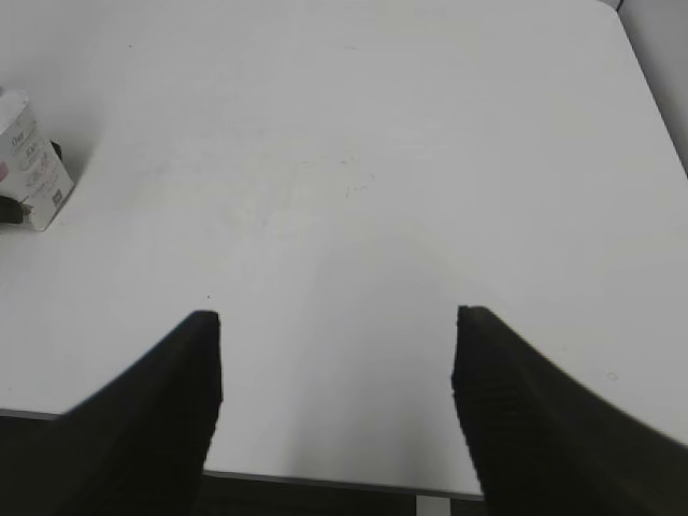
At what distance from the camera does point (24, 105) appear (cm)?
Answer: Approx. 36.1cm
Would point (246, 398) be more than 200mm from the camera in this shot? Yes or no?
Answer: Yes
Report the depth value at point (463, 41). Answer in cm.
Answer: Approx. 60.8cm
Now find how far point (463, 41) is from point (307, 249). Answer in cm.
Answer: Approx. 34.3cm
